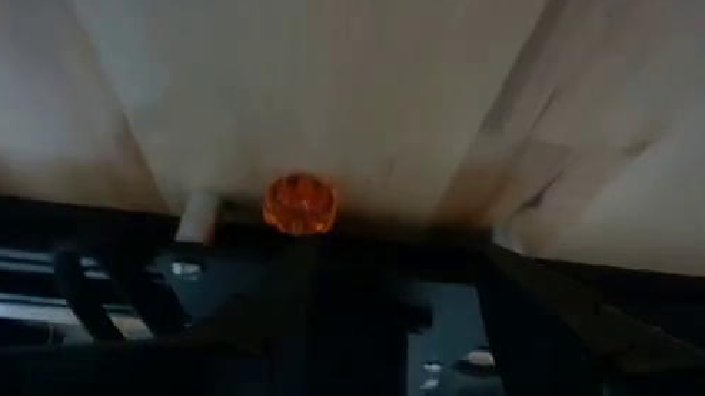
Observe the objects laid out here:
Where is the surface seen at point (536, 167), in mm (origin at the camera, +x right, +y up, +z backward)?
(51, 8, -126)

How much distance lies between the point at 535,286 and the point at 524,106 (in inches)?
1.79

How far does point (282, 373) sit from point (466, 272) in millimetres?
92

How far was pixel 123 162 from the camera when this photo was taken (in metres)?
0.138

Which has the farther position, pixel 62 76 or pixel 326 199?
pixel 326 199

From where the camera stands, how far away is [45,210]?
0.161 meters

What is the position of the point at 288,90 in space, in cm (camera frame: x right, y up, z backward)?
(-1.5, 2.5, -10.8)

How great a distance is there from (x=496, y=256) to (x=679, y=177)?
70 millimetres

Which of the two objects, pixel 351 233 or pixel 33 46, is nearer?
pixel 33 46

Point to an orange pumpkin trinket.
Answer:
[299, 203]

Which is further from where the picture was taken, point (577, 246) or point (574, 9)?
point (577, 246)

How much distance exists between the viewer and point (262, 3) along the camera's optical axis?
0.089 metres

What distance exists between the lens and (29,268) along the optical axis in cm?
16.4

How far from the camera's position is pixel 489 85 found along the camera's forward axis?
102mm

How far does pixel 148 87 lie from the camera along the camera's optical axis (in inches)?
4.36

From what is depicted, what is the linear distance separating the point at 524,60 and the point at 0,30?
4.34 inches

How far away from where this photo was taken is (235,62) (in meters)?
0.102

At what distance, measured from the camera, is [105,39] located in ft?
0.326
